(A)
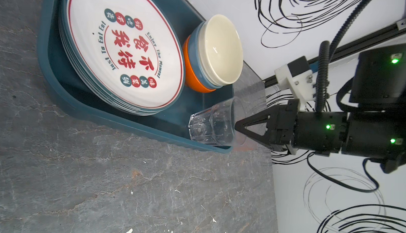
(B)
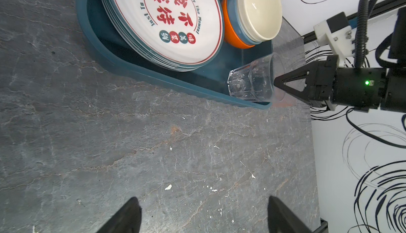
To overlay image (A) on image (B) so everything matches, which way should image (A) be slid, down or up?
Up
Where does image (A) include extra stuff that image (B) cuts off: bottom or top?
Top
